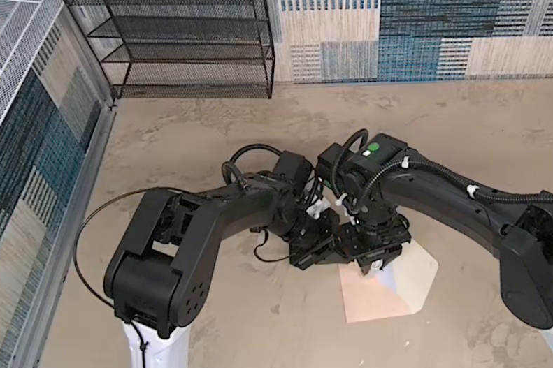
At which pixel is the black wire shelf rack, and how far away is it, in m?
(162, 17), 1.114 m
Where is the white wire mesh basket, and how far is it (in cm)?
(12, 19), 87.4 cm
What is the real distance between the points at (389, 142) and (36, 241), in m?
0.710
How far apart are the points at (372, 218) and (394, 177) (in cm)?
12.5
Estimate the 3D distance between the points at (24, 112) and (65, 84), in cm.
16.3
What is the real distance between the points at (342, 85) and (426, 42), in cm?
22.3
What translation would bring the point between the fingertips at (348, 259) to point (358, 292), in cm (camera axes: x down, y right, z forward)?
4.9, 1.8, -3.2
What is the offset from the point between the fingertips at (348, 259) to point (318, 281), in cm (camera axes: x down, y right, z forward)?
3.5, -5.3, -1.3
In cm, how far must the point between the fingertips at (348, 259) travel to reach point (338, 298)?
7.1
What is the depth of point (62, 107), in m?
1.083
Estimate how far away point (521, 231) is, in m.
0.544
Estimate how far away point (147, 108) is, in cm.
120.2
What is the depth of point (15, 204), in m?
0.919
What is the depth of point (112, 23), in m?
1.086
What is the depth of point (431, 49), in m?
1.195
